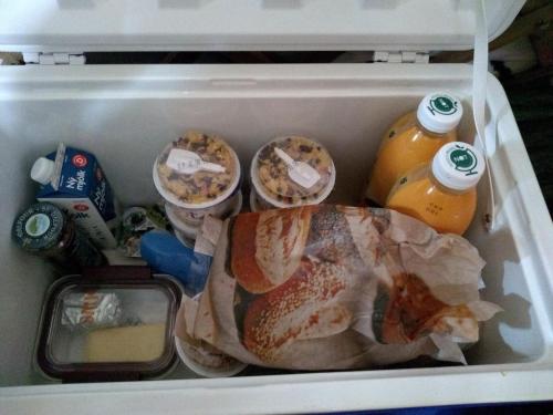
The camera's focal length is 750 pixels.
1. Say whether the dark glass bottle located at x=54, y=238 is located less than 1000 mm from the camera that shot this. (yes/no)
yes
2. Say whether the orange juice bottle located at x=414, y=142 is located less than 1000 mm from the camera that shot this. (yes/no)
yes
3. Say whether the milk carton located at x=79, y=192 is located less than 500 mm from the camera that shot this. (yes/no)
no
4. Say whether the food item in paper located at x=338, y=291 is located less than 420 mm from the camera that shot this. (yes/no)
no
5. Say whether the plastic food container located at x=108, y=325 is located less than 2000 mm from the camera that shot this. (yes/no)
yes
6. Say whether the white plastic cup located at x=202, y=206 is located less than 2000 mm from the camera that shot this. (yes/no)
yes
